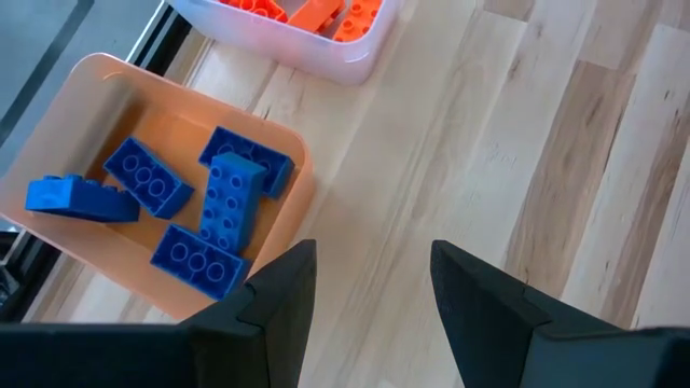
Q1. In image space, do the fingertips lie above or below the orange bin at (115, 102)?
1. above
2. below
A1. 2

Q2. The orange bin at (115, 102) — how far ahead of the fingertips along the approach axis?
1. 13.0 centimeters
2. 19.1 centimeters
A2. 2

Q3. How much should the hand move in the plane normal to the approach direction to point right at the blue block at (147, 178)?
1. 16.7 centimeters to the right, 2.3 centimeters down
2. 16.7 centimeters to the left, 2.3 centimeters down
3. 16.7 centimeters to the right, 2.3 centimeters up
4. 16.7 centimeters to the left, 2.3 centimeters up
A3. 2

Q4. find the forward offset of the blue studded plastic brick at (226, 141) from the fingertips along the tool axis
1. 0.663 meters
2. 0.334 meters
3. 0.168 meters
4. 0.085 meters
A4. 3

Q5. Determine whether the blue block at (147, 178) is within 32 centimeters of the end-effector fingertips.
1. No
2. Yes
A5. 2

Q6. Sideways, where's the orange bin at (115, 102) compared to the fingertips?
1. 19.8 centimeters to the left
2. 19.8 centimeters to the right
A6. 1

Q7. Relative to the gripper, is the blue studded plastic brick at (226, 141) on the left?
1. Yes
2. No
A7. 1

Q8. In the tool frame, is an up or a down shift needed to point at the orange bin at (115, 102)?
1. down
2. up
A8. 2

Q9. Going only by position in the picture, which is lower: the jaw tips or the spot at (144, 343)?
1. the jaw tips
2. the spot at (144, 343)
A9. 2

